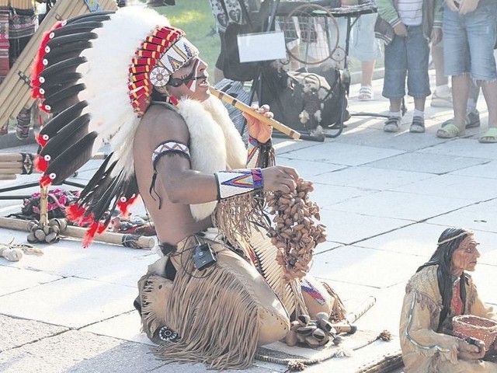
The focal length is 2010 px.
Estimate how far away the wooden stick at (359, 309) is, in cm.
933.6
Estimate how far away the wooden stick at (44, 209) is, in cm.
1233.6
